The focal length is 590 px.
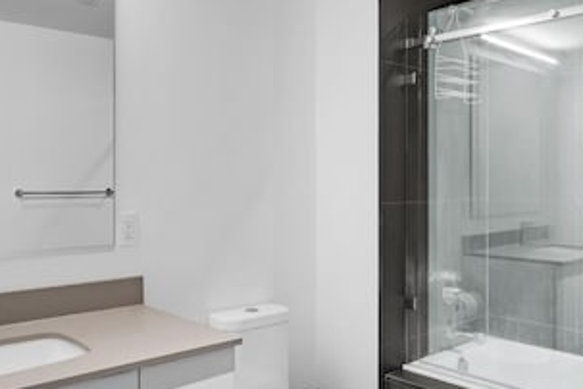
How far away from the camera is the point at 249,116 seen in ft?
8.32

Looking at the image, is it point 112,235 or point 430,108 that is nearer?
point 112,235

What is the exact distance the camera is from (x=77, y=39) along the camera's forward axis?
2013 millimetres

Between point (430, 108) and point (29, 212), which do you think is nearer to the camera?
point (29, 212)

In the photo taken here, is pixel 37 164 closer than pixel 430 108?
Yes

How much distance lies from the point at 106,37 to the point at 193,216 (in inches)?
29.5

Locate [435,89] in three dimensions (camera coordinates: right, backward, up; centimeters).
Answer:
(65, -274, 48)

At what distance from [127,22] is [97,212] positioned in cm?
70

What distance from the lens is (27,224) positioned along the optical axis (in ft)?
6.23

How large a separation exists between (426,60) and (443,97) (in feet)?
0.63

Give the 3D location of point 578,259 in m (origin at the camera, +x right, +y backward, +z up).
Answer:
(1.05, -2.26, -0.24)

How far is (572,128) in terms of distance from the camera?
2281mm

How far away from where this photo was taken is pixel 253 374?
2346mm

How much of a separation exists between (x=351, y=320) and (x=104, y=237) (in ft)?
3.90

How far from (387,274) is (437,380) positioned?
483 millimetres

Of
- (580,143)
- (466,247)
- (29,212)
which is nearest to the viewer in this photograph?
(29,212)

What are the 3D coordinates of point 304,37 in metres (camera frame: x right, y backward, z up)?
(0.06, -2.79, 0.74)

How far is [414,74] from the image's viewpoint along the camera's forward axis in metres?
2.74

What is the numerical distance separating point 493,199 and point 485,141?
250mm

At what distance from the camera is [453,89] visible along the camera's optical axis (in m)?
2.68

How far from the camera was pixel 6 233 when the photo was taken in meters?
1.85

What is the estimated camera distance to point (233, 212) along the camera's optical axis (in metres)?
2.49

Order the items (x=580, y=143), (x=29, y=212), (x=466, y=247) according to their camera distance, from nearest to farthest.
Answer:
(x=29, y=212) < (x=580, y=143) < (x=466, y=247)
